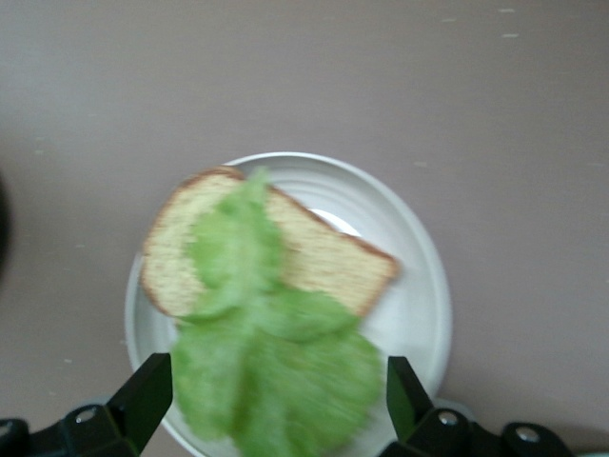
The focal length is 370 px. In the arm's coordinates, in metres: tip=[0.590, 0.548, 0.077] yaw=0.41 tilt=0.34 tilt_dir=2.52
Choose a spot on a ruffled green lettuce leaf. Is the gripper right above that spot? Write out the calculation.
Ruffled green lettuce leaf: at (271, 362)
Going straight down, the gripper lands at: (299, 351)
Error right in the picture ~ -0.014 m
Error up in the picture ~ -0.005 m
Picture right, in the arm's axes = (cos(yaw), sin(yaw)) = (cos(0.41), sin(0.41)) = (0.917, 0.399)
Picture up, in the arm's axes = (-sin(yaw), cos(yaw)) = (-0.399, 0.917)
Move = error right * picture right + error up * picture up = -0.014 * (0.917, 0.399) + (-0.005) * (-0.399, 0.917) = (-0.011, -0.010) m
New position = tip + move = (0.590, 0.548) + (-0.011, -0.010) = (0.579, 0.538) m
Length of the move = sqrt((-0.011)**2 + (-0.010)**2) = 0.015 m
Lined up (within 0.02 m)? 0.015 < 0.02, so yes
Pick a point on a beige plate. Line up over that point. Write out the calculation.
Beige plate: at (420, 294)
Going straight down, the gripper lands at: (299, 351)
Error right in the picture ~ 0.069 m
Error up in the picture ~ 0.030 m
Picture right, in the arm's axes = (cos(yaw), sin(yaw)) = (cos(0.41), sin(0.41)) = (0.917, 0.399)
Picture up, in the arm's axes = (-sin(yaw), cos(yaw)) = (-0.399, 0.917)
Move = error right * picture right + error up * picture up = 0.069 * (0.917, 0.399) + 0.030 * (-0.399, 0.917) = (0.051, 0.055) m
New position = tip + move = (0.590, 0.548) + (0.051, 0.055) = (0.641, 0.603) m
Length of the move = sqrt(0.051**2 + 0.055**2) = 0.075 m
Already lined up (within 0.02 m)? 0.075 >= 0.02, so no
